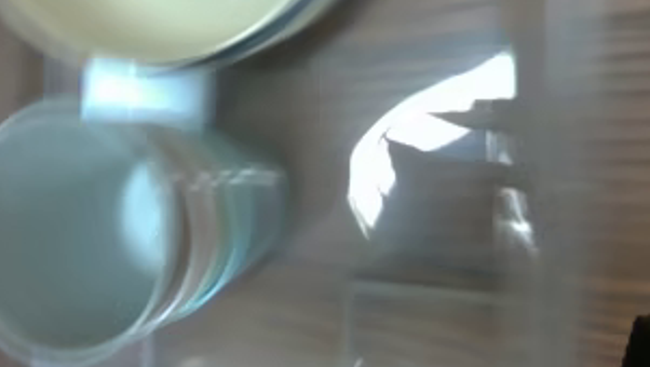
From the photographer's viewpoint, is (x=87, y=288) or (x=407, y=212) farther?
(x=407, y=212)

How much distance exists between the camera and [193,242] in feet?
0.71

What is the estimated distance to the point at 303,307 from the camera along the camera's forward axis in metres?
0.35

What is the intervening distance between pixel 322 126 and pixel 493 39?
0.291 ft

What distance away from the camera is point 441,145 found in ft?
1.07

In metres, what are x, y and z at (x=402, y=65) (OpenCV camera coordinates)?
(0.036, -0.055, 0.328)

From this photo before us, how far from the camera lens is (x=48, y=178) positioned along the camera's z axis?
0.26m

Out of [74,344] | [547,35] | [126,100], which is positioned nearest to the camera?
[74,344]

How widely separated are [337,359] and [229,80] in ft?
0.47

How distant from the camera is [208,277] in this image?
0.791 ft

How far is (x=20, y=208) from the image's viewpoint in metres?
0.25

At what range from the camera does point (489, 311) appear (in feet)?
1.08

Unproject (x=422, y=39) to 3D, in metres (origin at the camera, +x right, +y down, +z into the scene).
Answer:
(0.045, -0.067, 0.325)

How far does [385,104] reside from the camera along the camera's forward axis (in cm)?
33.1

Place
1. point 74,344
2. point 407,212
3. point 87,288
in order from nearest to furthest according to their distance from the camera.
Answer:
point 74,344
point 87,288
point 407,212

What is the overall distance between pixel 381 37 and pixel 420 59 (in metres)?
0.02

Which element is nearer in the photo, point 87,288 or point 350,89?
point 87,288

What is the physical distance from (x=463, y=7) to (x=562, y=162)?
0.08 metres

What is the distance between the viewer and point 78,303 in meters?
0.26

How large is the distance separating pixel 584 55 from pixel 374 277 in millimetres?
138

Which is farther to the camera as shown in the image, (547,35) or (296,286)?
(296,286)

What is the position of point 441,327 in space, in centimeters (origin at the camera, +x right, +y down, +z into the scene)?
(5.3, 6.5, 33.4)

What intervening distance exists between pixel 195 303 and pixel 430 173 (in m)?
0.13
